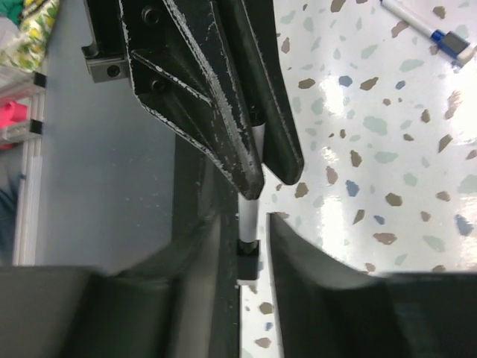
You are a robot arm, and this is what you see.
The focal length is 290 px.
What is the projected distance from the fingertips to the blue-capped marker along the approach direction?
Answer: 190 millimeters
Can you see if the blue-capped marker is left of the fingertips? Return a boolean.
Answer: false
